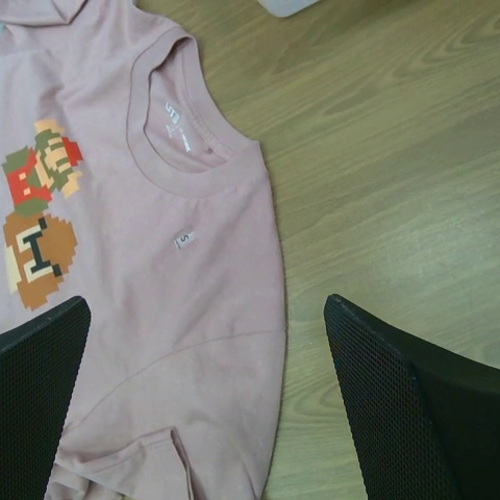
How far are the gripper fingertips from the pink shirt at x=100, y=182?
(A) 20 inches
(B) 33 inches
(C) 56 inches
(D) 12 inches
D

